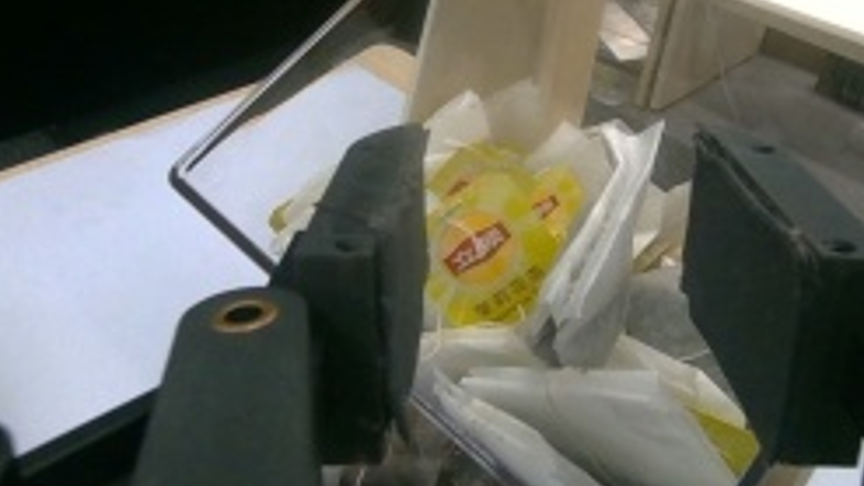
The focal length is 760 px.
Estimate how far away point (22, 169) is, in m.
0.465
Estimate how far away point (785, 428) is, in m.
0.077
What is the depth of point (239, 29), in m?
1.201
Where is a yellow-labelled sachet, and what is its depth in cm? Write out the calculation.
Pixel: (491, 243)
Edges: (493, 173), (493, 319)
Apparent size = 319 - 173 = 146 px
Physical size ≈ 3.0 cm
Depth = focal length · physical size / apparent size = 760 · 3.0 / 146 = 15.6 cm
